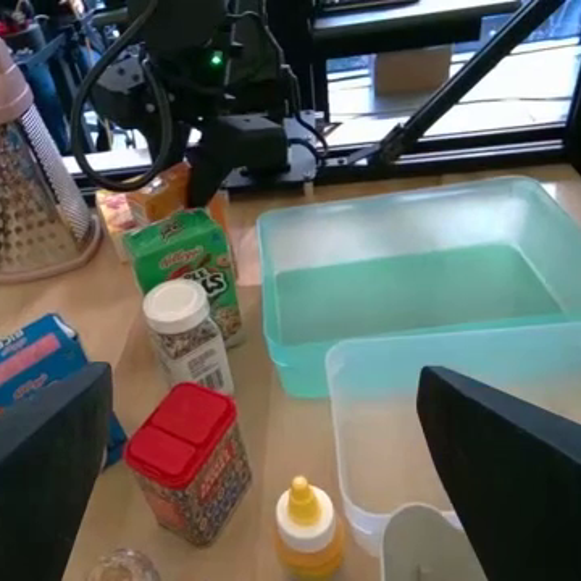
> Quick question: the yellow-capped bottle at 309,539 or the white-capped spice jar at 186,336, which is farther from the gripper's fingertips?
white-capped spice jar
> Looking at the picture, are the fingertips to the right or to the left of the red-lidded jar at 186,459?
right
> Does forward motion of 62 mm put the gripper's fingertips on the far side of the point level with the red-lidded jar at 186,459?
no
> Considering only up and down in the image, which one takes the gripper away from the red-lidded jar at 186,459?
up
